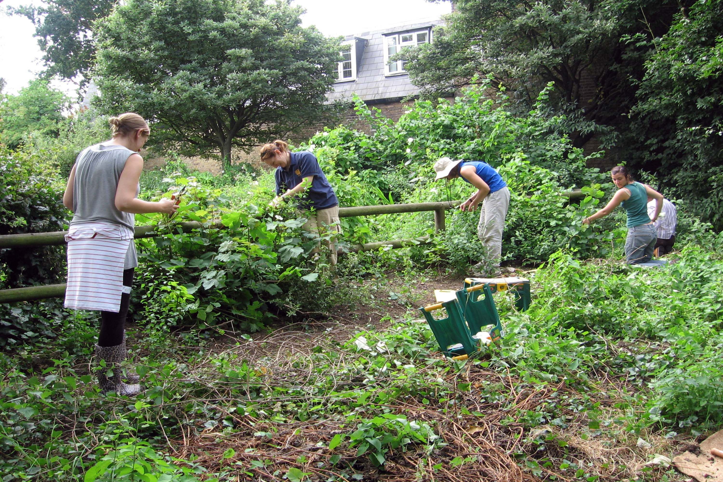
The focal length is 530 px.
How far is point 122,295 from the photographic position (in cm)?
322

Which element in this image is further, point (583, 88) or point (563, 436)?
point (583, 88)

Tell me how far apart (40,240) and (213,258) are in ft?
4.25

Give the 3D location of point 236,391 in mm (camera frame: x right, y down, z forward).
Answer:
(-746, 896, 3139)

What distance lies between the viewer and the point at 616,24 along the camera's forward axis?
1364cm

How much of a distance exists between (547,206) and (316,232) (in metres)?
4.17

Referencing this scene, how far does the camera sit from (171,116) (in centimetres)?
1931

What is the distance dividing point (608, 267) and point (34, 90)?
37412 millimetres

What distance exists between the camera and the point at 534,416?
9.46ft

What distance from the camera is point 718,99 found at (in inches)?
460

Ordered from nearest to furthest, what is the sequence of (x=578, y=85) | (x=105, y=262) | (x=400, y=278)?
(x=105, y=262)
(x=400, y=278)
(x=578, y=85)

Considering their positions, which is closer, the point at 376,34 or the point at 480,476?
the point at 480,476

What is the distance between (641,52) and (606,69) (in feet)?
4.34

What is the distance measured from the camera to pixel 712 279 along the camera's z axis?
4.79 m

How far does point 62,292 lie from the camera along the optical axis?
3877 mm

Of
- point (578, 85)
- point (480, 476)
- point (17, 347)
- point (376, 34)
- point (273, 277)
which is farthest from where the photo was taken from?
point (376, 34)

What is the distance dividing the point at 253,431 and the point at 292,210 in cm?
270

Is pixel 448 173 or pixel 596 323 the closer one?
pixel 596 323

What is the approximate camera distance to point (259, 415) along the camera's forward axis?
2.95 metres

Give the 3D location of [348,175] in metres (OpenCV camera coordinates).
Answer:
(-0.25, -1.25, 10.09)

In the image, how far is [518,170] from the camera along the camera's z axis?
8.88 m

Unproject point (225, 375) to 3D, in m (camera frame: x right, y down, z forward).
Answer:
(-0.83, 0.82, 3.20)

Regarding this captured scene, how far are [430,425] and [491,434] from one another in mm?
327
